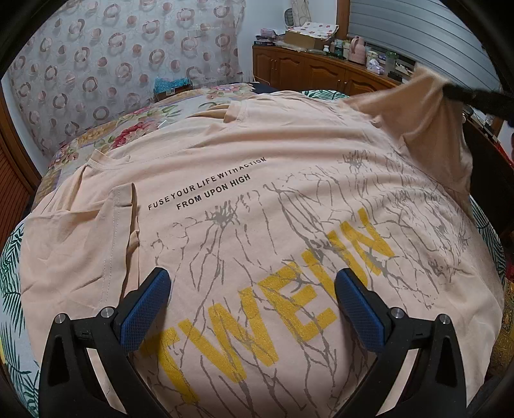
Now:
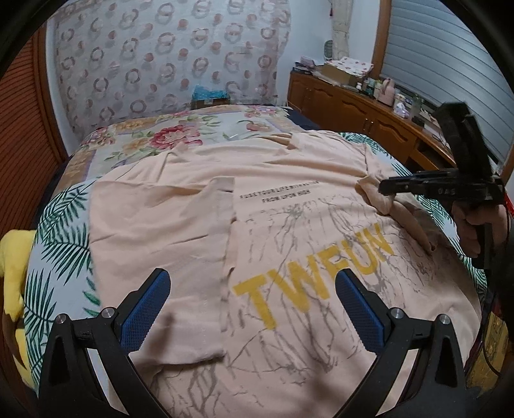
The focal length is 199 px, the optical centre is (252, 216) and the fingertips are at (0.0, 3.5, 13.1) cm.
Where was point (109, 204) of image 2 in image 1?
[32, 245]
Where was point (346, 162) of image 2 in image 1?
[309, 123]
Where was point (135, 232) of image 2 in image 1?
[48, 278]
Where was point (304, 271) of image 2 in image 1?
[235, 320]
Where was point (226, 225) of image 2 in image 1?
[122, 257]
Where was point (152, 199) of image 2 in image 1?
[61, 232]
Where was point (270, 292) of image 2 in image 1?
[184, 355]
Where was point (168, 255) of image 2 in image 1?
[70, 306]
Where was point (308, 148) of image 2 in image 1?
[253, 116]
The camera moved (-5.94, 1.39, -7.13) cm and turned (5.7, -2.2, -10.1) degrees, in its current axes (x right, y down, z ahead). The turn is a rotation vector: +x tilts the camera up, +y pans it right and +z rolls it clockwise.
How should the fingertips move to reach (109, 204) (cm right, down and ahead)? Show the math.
Match in image 1: (32, 245)
Lens distortion: too large to triangulate
Estimated depth ≈ 18.8 cm
Right of the camera ≈ -16.7 cm
Down from the camera ≈ -1.4 cm
From the fingertips = (right, down, depth) − fingertips = (-16.7, -1.4, 18.8) − (0.0, 3.5, 13.1) = (-16.7, -4.9, 5.7) cm
Between the fingers? no
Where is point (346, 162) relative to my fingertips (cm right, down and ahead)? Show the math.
Match in image 1: (309, 123)
Lens distortion: too large to triangulate
Estimated depth ≈ 27.5 cm
Right of the camera ≈ 14.5 cm
Down from the camera ≈ -8.2 cm
From the fingertips = (right, down, depth) − fingertips = (14.5, -8.2, 27.5) − (0.0, 3.5, 13.1) = (14.5, -11.7, 14.4) cm
Between the fingers? no
